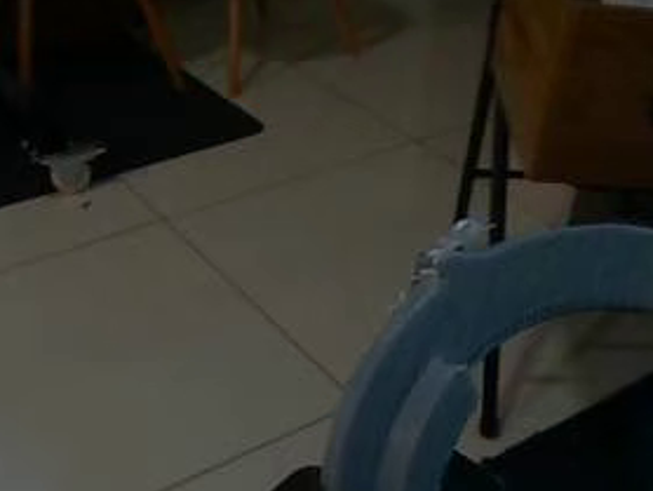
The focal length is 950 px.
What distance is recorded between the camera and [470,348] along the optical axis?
0.088m

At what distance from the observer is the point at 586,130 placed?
0.903m

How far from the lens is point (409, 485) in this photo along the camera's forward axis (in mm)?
83

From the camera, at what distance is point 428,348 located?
0.085m

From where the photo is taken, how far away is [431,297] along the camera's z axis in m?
0.085

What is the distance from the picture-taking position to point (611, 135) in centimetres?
90.5

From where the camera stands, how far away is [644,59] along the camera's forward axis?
2.851 ft
